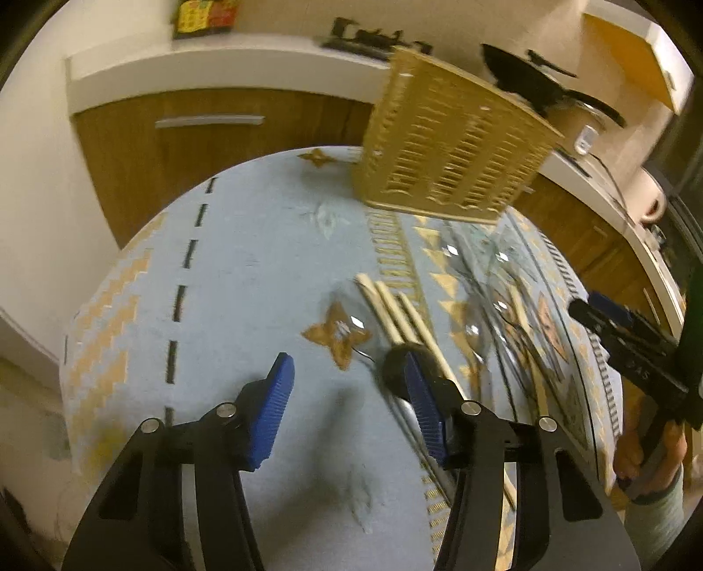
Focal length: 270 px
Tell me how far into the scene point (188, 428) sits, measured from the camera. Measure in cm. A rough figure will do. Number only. 7
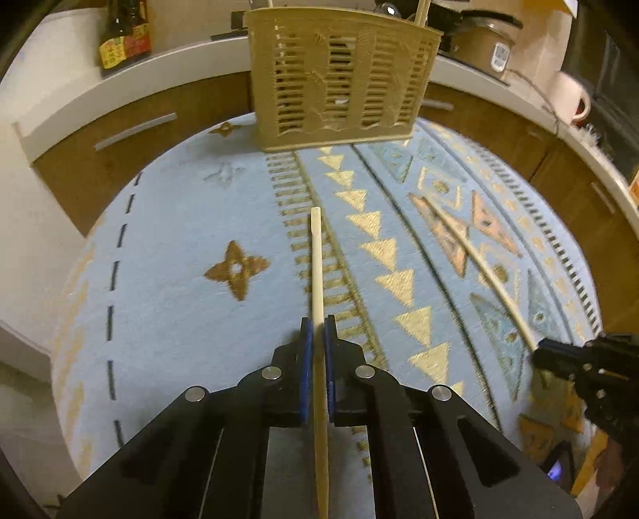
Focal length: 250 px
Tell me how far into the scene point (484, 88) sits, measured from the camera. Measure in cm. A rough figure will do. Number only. 30
